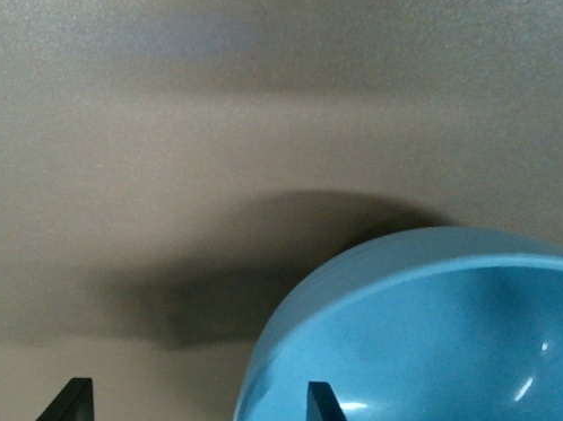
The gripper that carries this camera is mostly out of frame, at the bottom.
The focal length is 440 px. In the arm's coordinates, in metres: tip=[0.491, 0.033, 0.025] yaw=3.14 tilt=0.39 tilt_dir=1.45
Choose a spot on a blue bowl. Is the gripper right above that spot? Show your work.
Blue bowl: at (443, 333)
Spot straight below the gripper: (207, 349)
Gap right in the image ≈ 0.098 m
Gap up in the image ≈ 0.014 m
Image right, in the arm's axes = (cos(yaw), sin(yaw)) = (cos(3.14), sin(3.14)) = (-1.000, 0.002)
Image up, in the arm's axes = (-sin(yaw), cos(yaw)) = (-0.002, -1.000)
Move = gap right * image right + gap up * image up = 0.098 * (-1.000, 0.002) + 0.014 * (-0.002, -1.000) = (-0.098, -0.014) m
Goal = tip + move = (0.491, 0.033) + (-0.098, -0.014) = (0.393, 0.019) m
Distance to move = sqrt((-0.098)^2 + (-0.014)^2) = 0.099 m
Lined up (within 0.02 m)? 0.099 >= 0.02, so no
